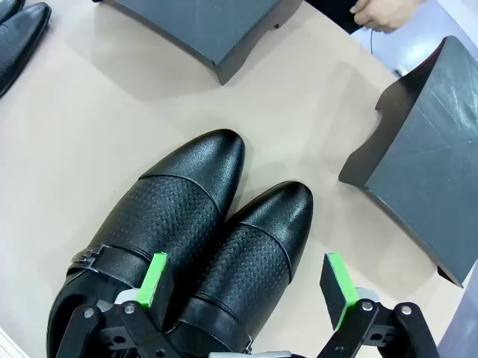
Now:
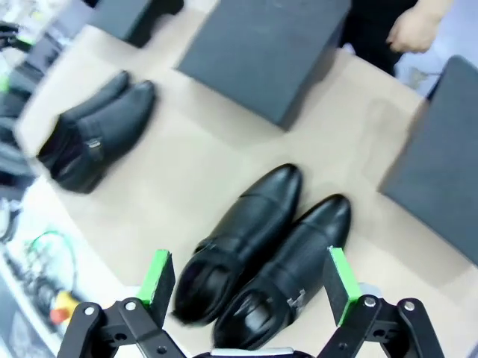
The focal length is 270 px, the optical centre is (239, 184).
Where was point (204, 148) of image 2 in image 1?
[97, 98]
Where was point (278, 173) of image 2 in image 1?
[208, 143]
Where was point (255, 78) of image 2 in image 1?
[191, 1]
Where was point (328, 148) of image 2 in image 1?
[278, 115]
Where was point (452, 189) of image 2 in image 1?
[441, 190]
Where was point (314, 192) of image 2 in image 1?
[255, 176]
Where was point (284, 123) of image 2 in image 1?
[223, 69]
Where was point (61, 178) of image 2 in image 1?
out of view
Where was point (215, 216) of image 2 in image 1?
[105, 204]
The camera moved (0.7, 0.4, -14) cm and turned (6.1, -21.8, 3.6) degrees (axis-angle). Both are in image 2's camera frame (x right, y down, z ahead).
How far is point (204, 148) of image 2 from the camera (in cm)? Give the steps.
In image 1: (97, 98)
Lens distortion: too large to triangulate
Depth ≈ 44.9 cm
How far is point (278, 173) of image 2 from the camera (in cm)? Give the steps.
In image 1: (208, 143)
Lens distortion: small
Without the rotation = (208, 143) rotated by (-6.1, 21.8, -3.6) degrees = (311, 170)
Disparity in x = 311 - 278 = 33 px
Pixels from centre = 311 - 239 = 72 px
Depth = (focal length * move right - pixels from centre * move ahead) / disparity = (270 * 0.7 - 72 * (-14)) / 33 = (189 - (-1008)) / 33 = 1197 / 33 = 36.3 cm
